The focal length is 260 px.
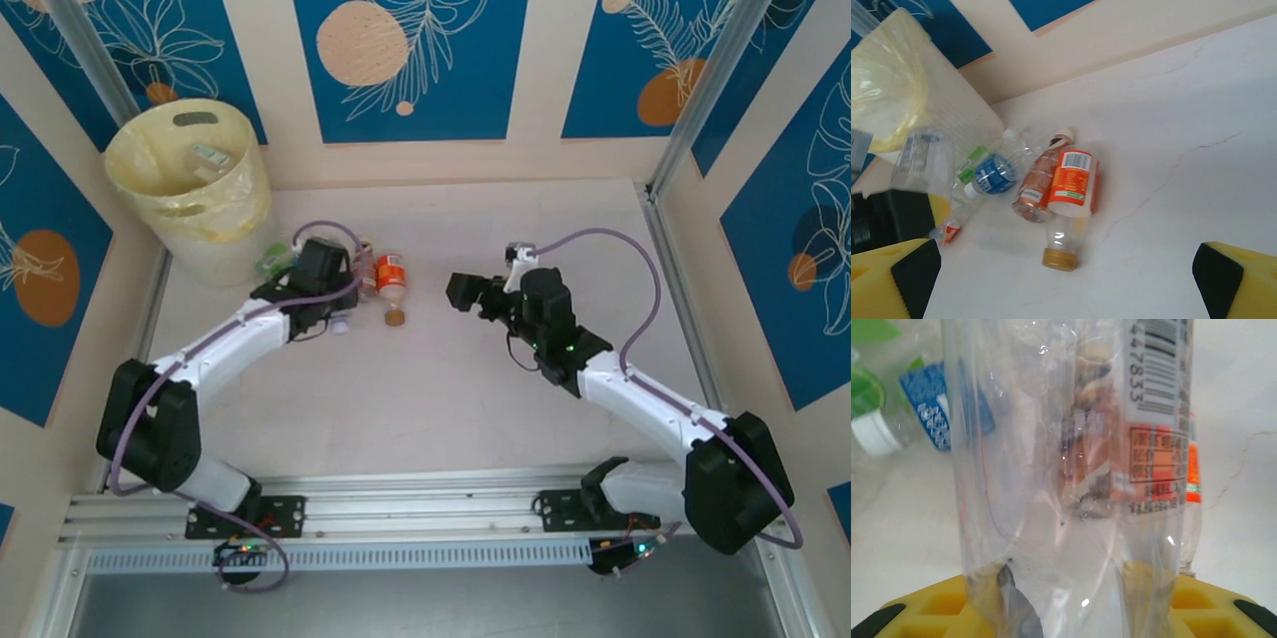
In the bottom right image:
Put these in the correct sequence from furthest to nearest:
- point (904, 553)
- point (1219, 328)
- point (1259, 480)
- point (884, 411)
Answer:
point (1219, 328), point (1259, 480), point (904, 553), point (884, 411)

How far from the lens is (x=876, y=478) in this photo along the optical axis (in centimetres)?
21.4

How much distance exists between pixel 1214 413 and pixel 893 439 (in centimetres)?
31.6

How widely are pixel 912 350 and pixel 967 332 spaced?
0.05 metres

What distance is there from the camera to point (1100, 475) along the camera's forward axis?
0.23 metres

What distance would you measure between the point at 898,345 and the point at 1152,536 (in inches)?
9.97

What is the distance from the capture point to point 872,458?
218 mm

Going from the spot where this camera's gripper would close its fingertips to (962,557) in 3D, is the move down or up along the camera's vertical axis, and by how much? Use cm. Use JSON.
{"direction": "down", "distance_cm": 2.9}

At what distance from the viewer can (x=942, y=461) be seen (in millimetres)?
227

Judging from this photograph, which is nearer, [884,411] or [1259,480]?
[884,411]

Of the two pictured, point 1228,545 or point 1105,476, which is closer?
point 1105,476

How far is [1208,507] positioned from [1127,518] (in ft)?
0.31

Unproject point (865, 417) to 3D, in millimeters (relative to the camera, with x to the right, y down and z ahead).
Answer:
(-138, -42, 179)

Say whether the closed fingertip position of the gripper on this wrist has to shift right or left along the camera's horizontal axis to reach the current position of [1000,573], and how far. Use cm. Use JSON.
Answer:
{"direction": "left", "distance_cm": 2.1}

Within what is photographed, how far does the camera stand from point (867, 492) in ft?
0.69

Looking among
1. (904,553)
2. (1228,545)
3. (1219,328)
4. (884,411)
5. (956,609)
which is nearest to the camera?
(956,609)

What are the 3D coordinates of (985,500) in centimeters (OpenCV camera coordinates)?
(-6.8, 1.9, 22.3)

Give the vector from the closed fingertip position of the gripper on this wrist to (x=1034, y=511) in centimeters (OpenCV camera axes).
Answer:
(-2.8, -0.6, 13.7)

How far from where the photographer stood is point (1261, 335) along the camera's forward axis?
343 mm

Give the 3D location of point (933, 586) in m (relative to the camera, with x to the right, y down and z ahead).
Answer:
(-0.037, 0.030, 0.073)

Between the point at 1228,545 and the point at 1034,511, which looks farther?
the point at 1228,545

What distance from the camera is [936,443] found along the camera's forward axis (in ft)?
0.63

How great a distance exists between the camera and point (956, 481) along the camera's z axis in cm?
22.5

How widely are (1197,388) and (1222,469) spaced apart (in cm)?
9.9

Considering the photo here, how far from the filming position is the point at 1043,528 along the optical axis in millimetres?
231

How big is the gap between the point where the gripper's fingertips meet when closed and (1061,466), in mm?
138
